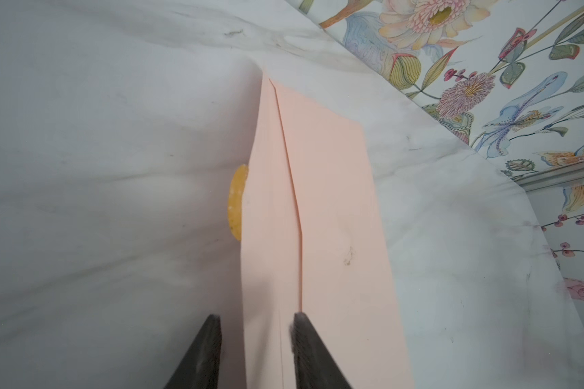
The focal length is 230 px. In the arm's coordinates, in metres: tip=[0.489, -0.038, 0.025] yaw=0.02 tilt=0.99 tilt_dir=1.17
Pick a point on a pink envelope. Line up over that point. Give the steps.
Pink envelope: pixel (315, 257)
Going straight down, the gripper lands at: (248, 325)
Offset right in the image ≈ 0.047 m
Offset up in the image ≈ 0.032 m
Image right, in the arm's axes = (cos(yaw), sin(yaw)) = (cos(0.02), sin(0.02)) = (1.000, 0.020)
Image up, in the arm's axes = (-sin(yaw), cos(yaw)) = (-0.020, 1.000)
Move = offset right × image right + offset up × image up = 0.047 × (1.000, 0.020) + 0.032 × (-0.020, 1.000) = (0.046, 0.033) m
Target = tip + move = (0.489, -0.038) + (0.046, 0.033) = (0.535, -0.005) m
Distance to move = √(0.046² + 0.033²) = 0.057 m
Lined up before moving (within 0.02 m)? 0.057 ≥ 0.02, so no
